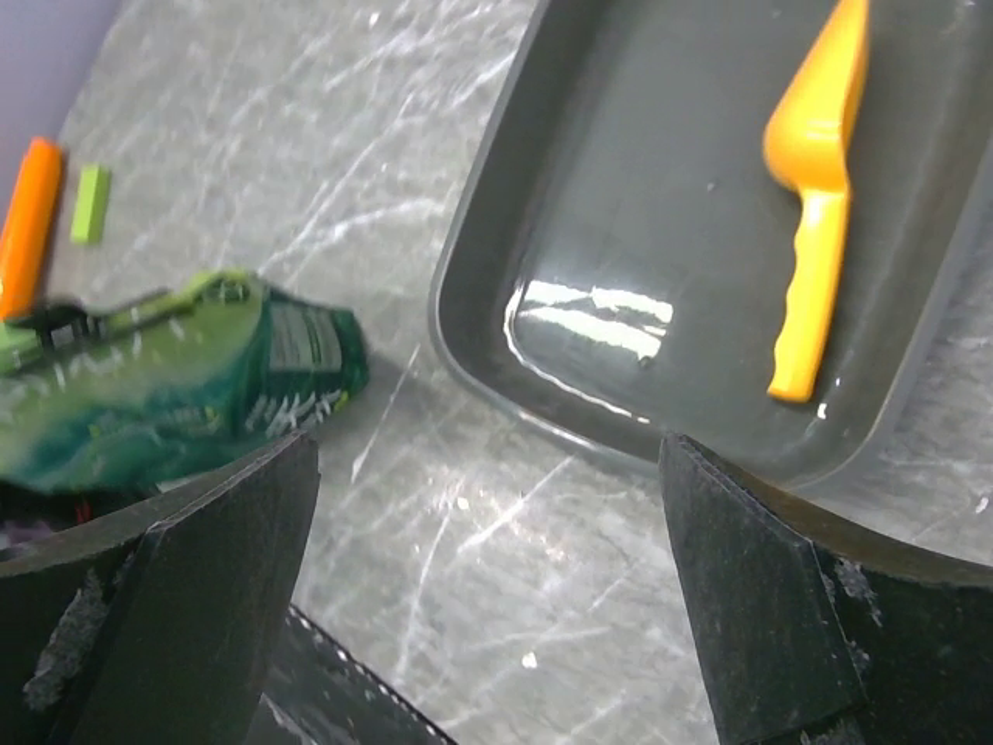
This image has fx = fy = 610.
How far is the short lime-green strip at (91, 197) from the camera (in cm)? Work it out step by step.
Actual size ≈ 7.9 cm
Edges: (84, 243), (97, 165)
Apparent size = sqrt((97 - 84)^2 + (243 - 165)^2) = 79 px
Depth = focal length * actual size / apparent size = 610 * 7.9 / 79 = 61.0 cm
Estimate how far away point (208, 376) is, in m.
0.329
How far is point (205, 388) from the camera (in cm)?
33.3
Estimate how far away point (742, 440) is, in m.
0.352
